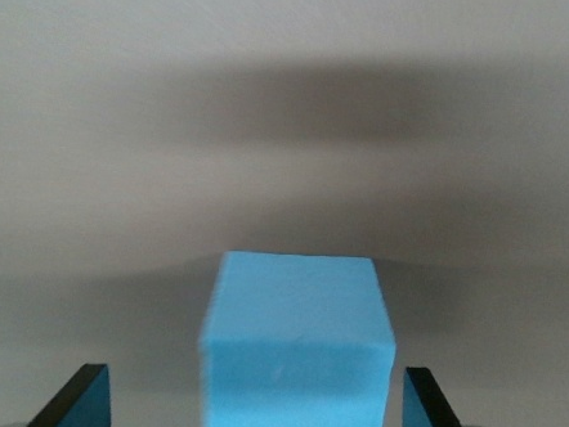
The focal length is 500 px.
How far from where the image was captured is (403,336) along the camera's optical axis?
0.230 meters

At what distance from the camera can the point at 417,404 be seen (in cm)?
13.3

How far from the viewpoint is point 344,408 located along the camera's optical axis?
155mm

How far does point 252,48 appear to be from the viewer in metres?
0.178

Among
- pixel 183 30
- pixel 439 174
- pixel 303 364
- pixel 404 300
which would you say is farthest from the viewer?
pixel 404 300

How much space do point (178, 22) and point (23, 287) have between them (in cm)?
13.6

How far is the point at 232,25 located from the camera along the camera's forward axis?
0.573ft

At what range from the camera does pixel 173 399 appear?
249 millimetres

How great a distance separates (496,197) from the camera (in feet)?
0.660

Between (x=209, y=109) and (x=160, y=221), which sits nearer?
(x=209, y=109)

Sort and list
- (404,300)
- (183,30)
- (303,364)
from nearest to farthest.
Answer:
1. (303,364)
2. (183,30)
3. (404,300)

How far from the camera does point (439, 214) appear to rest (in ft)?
0.671

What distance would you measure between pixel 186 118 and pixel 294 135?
0.042 m

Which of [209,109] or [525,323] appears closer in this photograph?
[209,109]

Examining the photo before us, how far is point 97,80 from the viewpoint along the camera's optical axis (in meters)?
0.184

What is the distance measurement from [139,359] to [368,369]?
0.429 ft

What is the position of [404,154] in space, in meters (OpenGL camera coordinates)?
(0.047, 0.023, -0.194)

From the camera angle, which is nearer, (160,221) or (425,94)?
(425,94)

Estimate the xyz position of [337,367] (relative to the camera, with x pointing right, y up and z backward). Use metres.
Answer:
(0.016, -0.045, -0.150)

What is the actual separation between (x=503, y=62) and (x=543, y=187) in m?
0.055

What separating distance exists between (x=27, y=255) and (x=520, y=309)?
0.218 metres

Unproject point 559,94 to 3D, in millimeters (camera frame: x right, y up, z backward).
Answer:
(103, 45, -183)
